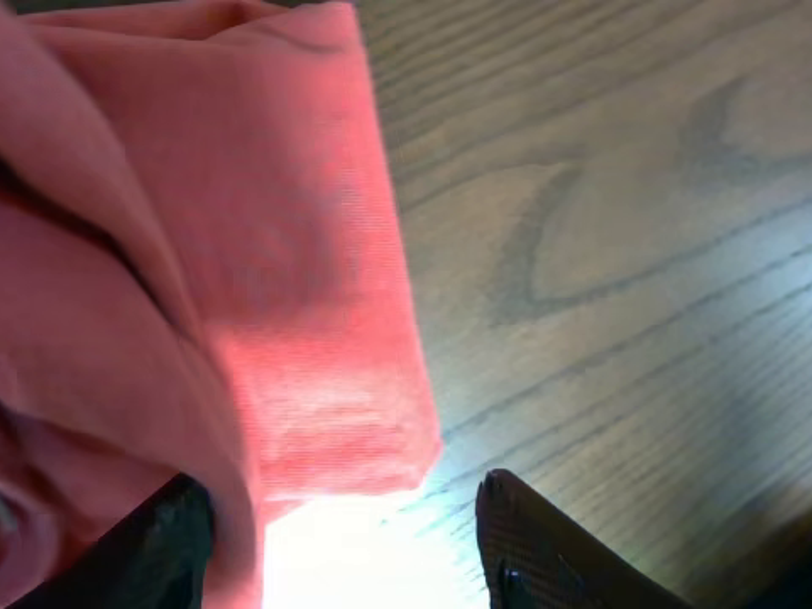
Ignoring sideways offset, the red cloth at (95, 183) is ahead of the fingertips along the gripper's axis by 43 mm.
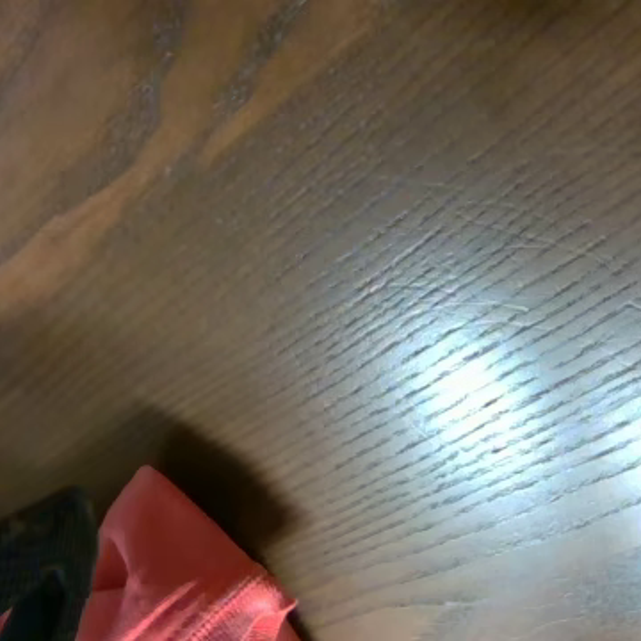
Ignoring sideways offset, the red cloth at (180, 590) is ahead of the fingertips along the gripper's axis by 58 mm.
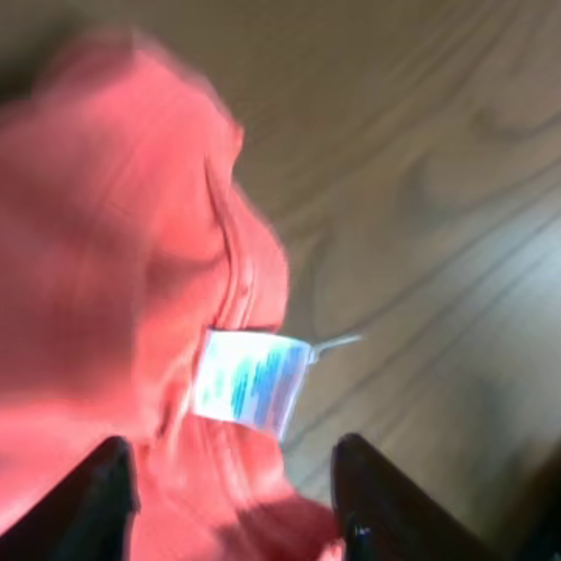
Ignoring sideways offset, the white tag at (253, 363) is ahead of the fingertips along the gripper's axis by 104 mm.
